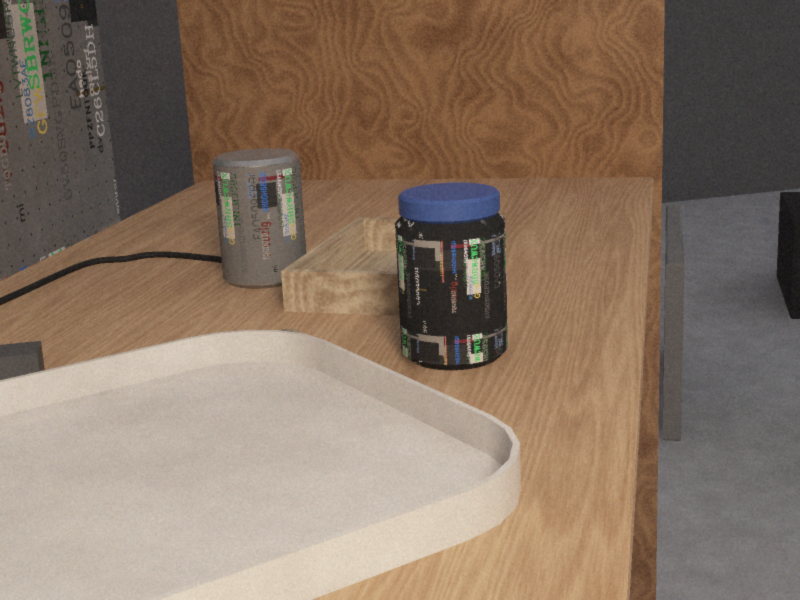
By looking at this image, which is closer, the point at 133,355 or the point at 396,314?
the point at 133,355

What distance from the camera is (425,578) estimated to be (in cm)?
51.8

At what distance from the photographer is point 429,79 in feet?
4.704

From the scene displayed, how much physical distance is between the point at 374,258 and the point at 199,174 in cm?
53.4

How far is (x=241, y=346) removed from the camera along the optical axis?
2.634 ft

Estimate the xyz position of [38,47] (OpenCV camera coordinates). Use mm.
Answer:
(-426, -298, 1383)

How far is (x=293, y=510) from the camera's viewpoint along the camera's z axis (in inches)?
22.92

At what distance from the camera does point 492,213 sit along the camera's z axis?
2.494ft

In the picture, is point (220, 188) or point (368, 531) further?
point (220, 188)

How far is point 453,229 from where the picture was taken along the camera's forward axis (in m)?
0.748

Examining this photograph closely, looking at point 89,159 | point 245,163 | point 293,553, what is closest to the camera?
point 293,553

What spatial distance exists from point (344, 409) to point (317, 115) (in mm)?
825

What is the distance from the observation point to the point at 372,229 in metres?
1.096

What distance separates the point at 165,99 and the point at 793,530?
110.29 inches

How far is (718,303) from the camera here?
335.7 centimetres

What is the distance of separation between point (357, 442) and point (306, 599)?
0.166m

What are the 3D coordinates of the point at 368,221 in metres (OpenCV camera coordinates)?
(-0.029, -0.073, 1.095)
